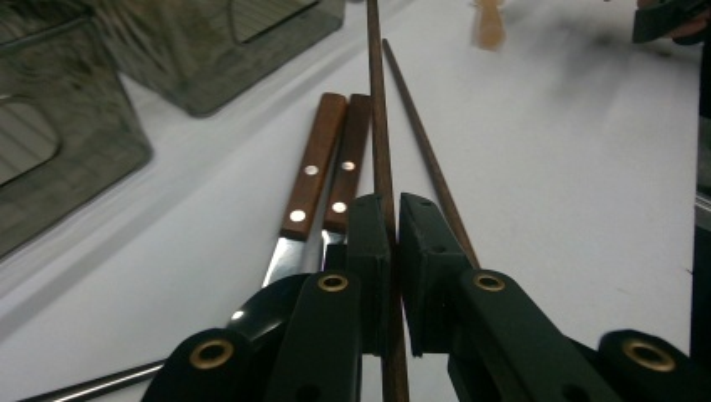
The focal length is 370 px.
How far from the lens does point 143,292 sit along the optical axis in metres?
0.15

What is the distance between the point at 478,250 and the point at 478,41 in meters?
0.19

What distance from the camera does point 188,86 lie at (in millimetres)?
195

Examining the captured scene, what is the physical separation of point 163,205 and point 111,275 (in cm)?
3.9

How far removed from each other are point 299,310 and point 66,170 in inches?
5.87

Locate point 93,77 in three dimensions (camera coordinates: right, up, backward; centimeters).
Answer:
(-10.5, 4.9, -14.4)

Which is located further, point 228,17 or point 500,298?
point 228,17

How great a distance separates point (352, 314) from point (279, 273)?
0.10m

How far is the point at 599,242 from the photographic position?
193 millimetres

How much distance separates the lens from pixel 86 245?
0.525 ft

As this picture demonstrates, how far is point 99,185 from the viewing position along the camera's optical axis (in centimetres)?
17.1

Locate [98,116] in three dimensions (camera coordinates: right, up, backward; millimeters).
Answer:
(-110, 36, -154)

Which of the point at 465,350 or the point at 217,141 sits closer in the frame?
the point at 465,350

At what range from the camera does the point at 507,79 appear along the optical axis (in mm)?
271

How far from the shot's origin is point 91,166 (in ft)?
0.54

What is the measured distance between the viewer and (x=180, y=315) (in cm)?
14.7

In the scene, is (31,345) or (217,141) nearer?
(31,345)

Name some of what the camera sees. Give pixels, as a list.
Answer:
- chopstick (378, 126)
